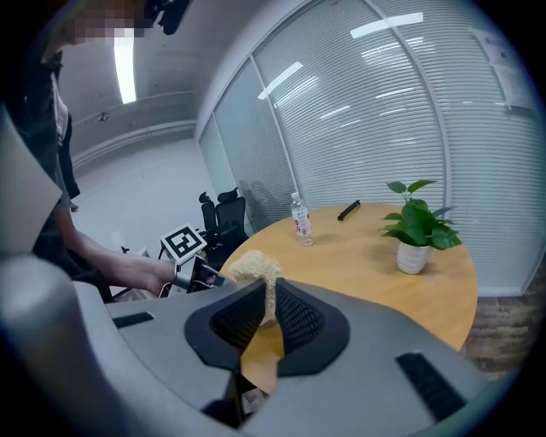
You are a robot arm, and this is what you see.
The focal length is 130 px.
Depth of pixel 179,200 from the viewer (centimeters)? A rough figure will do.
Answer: 246 cm
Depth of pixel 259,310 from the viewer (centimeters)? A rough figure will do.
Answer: 9 cm
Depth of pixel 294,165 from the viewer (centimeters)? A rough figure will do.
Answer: 110 cm
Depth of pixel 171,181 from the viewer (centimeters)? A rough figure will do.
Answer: 234 cm
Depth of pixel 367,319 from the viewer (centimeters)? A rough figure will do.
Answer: 4 cm
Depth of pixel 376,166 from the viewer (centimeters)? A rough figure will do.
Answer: 64 cm
